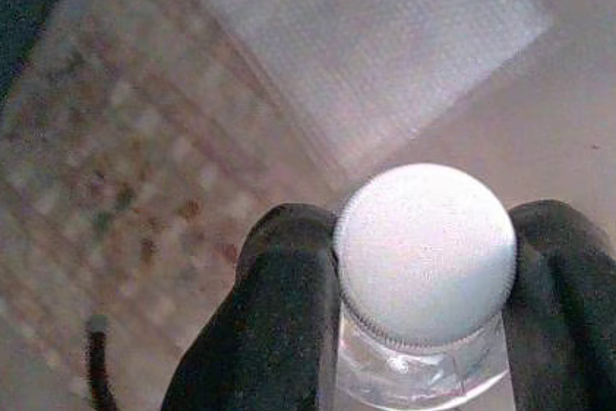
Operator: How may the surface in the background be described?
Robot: The background is a pale, plain surface that appears greyish-beige and out of focus.
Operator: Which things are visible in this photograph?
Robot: The photograph shows a clear container with a round white cap, two black gripper fingers, a pale woven-looking sheet, a blurred item with a grid-like pattern, and a dark curved object.
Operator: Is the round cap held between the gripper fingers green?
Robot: No, it is not.
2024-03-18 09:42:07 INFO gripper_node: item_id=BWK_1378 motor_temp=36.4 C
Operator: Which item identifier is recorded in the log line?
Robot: BWK_1378
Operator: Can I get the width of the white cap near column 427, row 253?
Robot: about 2.6 cm
